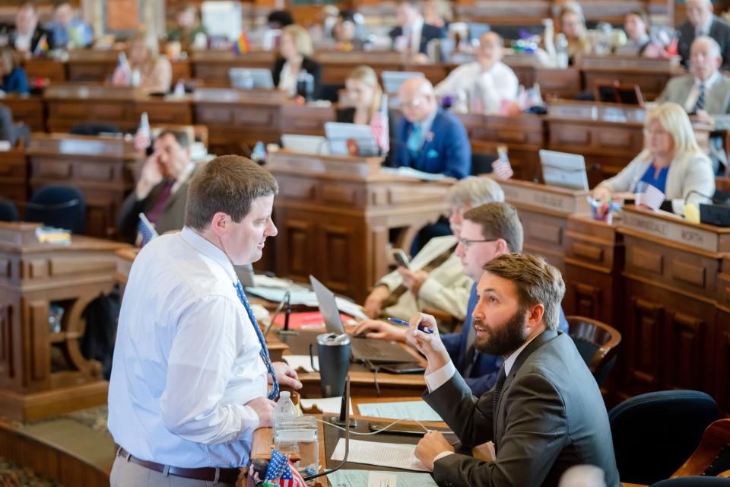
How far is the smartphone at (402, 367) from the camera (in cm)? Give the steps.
Opposite edges: (378, 368), (425, 368)
True span across the line of sight ≈ 13.8 cm
Span in pixels = 425 - 378 = 47 px
Focal length ≈ 1910 px
Distance = focal length × true span / span in pixels = 1910 × 13.8 / 47 = 560.8 cm
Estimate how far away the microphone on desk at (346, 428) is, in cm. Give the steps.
Opposite edges: (349, 377), (307, 480)
True span across the line of sight ≈ 24.6 cm
Span in pixels = √((349 - 307)² + (480 - 377)²) = 111 px
Distance = focal length × true span / span in pixels = 1910 × 24.6 / 111 = 423.3 cm
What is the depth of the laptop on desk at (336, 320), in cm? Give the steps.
Opposite edges: (309, 276), (417, 362)
True span across the line of sight ≈ 42.6 cm
Span in pixels = √((417 - 309)² + (362 - 276)²) = 138 px
Distance = focal length × true span / span in pixels = 1910 × 42.6 / 138 = 589.6 cm
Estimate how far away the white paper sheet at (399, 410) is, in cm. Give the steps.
Opposite edges: (358, 412), (437, 413)
True span across the line of sight ≈ 20.8 cm
Span in pixels = √((437 - 358)² + (413 - 412)²) = 79 px
Distance = focal length × true span / span in pixels = 1910 × 20.8 / 79 = 502.9 cm
